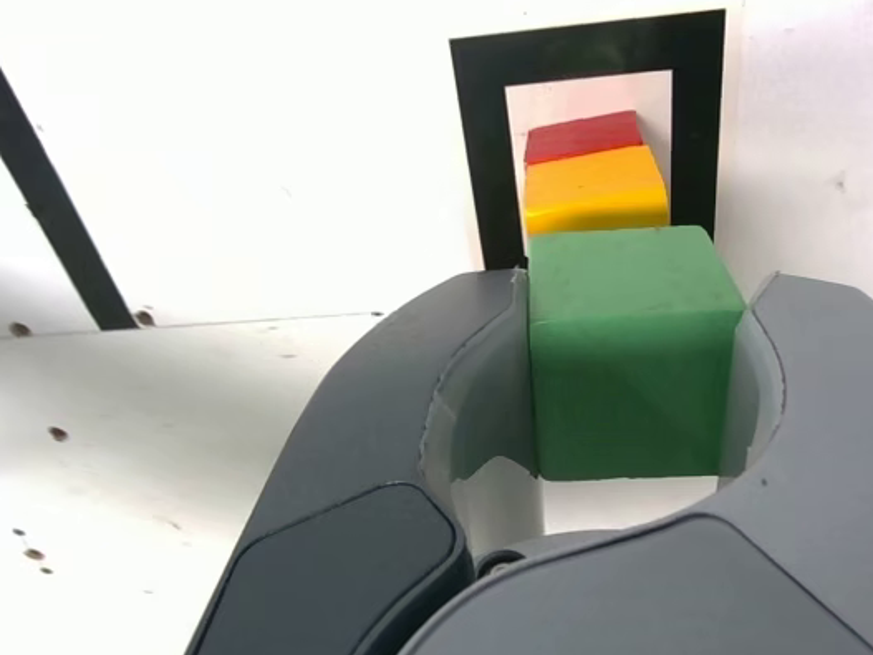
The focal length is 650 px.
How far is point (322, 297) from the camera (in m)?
0.291
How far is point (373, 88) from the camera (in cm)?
24.0
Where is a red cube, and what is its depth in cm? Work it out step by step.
Position in the image: (580, 138)
Endpoints: (528, 147), (638, 126)
Size in the image = √((638 - 528)² + (147 - 126)²) = 112 px
Actual size ≈ 4.0 cm
Depth = focal length · actual size / size in the image = 650 · 4.0 / 112 = 23.2 cm
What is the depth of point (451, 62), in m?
0.234
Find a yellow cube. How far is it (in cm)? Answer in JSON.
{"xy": [597, 198], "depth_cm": 18.1}
